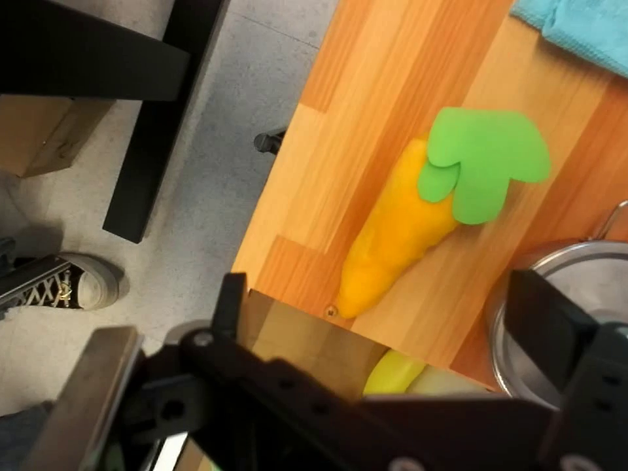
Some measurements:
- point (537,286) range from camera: 13.9 cm
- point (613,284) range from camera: 24.2 cm
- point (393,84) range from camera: 25.7 cm
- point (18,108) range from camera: 68.6 cm
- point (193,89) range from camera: 81.2 cm
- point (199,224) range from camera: 89.4 cm
